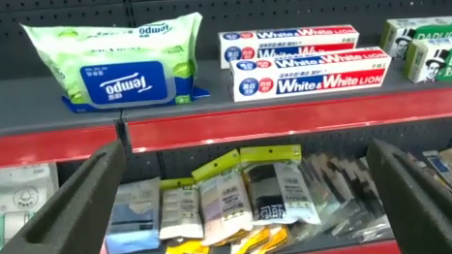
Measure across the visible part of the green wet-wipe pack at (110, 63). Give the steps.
Physical size ≈ 16.4 cm
Edges: (51, 68), (194, 58)
Size in pixels = √((194 - 51)² + (68 - 58)²) = 143 px
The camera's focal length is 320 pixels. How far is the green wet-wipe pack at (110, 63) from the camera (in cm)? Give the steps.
Depth = focal length × physical size / size in pixels = 320 × 16.4 / 143 = 36.7 cm
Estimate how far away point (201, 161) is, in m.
0.84
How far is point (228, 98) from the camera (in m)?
0.43
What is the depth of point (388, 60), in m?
0.41
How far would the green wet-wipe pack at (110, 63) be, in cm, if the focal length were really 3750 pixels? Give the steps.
Depth = focal length × physical size / size in pixels = 3750 × 16.4 / 143 = 430.1 cm
